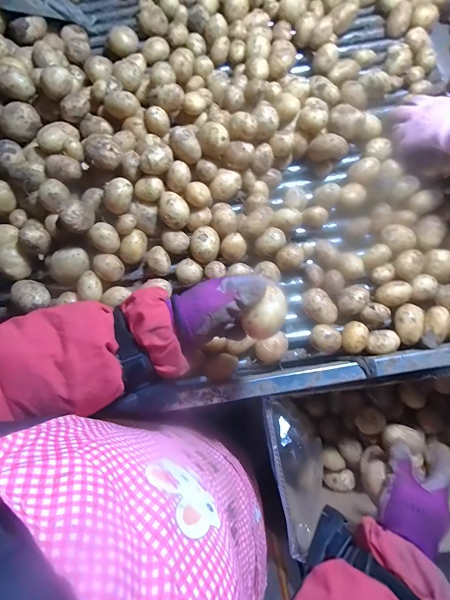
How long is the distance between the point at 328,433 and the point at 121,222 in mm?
616

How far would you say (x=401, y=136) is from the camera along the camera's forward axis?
0.52m

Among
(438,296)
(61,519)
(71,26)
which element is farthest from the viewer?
(71,26)

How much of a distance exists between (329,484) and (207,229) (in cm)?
58.5

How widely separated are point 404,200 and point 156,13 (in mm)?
620

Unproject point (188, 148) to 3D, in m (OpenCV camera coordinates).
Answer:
(-0.059, -0.247, 0.491)

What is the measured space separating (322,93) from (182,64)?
26.8cm

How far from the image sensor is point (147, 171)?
1.571 feet

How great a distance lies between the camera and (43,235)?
496 millimetres

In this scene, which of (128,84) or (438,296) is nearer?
(438,296)

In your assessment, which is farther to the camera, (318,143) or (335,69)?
(335,69)

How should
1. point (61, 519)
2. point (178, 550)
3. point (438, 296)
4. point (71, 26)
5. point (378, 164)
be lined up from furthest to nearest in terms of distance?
point (71, 26) → point (378, 164) → point (438, 296) → point (178, 550) → point (61, 519)

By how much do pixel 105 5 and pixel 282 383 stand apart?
0.89 metres

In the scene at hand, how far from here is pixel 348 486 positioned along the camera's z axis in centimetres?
62.3

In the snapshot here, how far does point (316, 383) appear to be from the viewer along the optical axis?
1.466 ft

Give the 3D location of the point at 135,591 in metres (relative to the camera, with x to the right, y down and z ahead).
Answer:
(-0.044, 0.143, 0.147)

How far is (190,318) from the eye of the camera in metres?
0.32

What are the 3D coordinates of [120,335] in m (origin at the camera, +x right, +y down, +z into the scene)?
(-0.112, 0.038, 0.321)

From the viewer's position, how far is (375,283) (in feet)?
1.67

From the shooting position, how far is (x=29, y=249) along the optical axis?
49.9 centimetres

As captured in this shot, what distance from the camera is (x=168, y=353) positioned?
32.1cm

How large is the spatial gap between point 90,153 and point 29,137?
0.19 m
